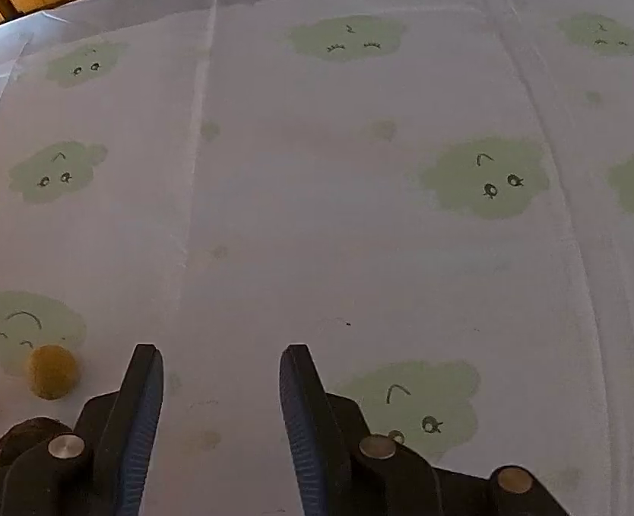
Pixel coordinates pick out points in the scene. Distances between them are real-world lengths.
The vector from the spot at pixel 196,480 to the spot at pixel 438,352 has a length of 106mm.
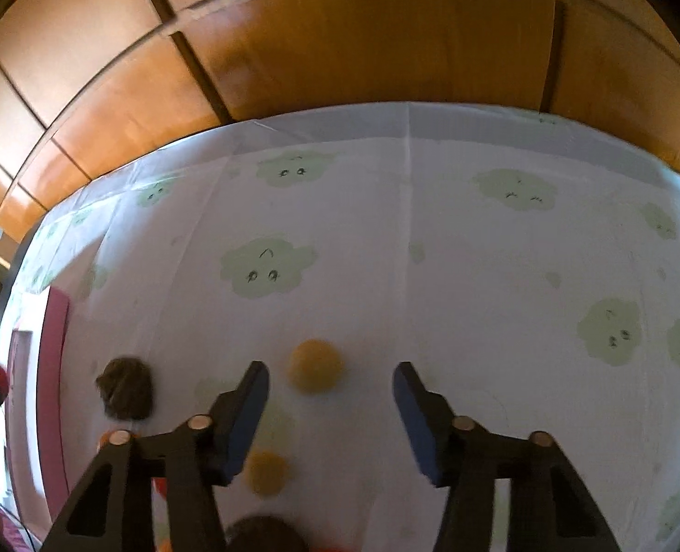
The vector from the spot at pixel 202,464 to the spot at pixel 435,179 has a length of 204mm.
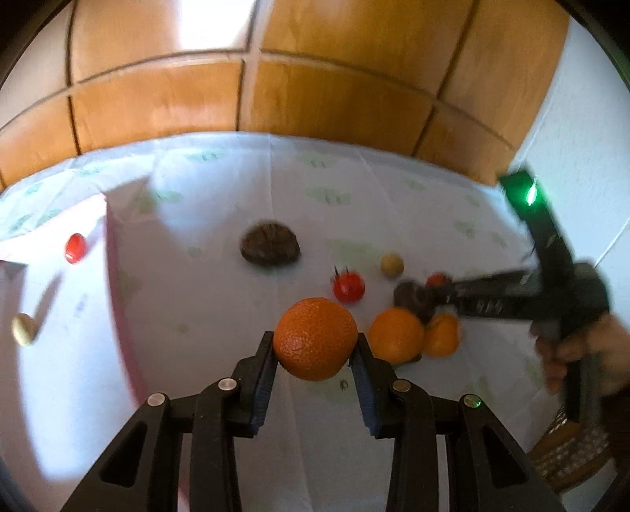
The vector from the spot at pixel 461,171 to the spot at pixel 241,192 has a length of 583mm.
